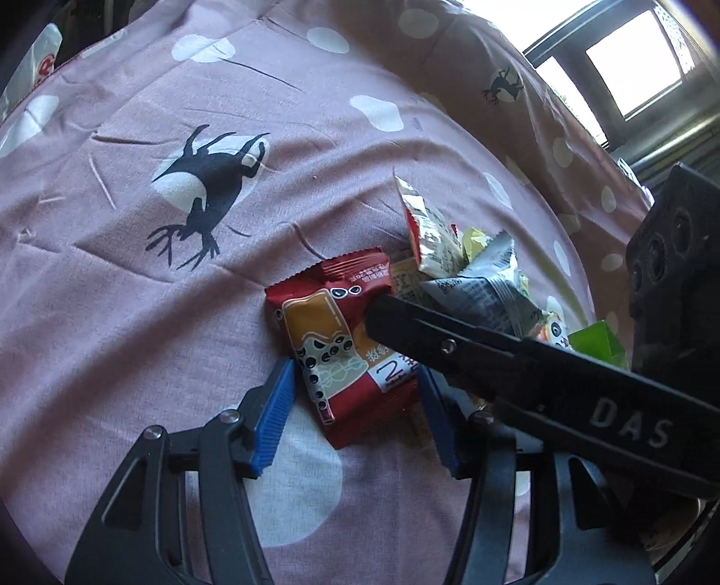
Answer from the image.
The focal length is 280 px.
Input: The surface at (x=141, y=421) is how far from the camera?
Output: roughly 7.3cm
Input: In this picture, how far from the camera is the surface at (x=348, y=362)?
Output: roughly 11.7cm
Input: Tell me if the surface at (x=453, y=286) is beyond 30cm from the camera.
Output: no
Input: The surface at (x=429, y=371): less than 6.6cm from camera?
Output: no
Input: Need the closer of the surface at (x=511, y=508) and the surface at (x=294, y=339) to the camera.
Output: the surface at (x=511, y=508)
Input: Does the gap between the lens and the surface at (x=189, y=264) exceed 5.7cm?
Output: yes
